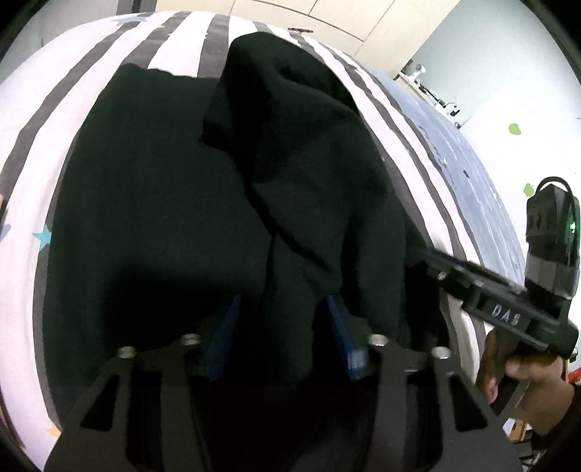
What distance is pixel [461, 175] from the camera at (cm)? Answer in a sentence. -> Pixel [461, 175] lies at roughly 41.8 cm from the camera.
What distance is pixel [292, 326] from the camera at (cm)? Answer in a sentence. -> Pixel [292, 326] lies at roughly 10.2 cm from the camera.
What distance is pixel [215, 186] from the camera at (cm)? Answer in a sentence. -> Pixel [215, 186] lies at roughly 11.8 cm from the camera.
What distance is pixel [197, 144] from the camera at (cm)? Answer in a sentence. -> Pixel [197, 144] lies at roughly 12.3 cm from the camera.
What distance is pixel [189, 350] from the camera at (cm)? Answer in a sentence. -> Pixel [189, 350] lies at roughly 6.2 cm from the camera.
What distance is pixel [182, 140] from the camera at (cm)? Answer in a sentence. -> Pixel [182, 140] lies at roughly 12.0 cm from the camera.
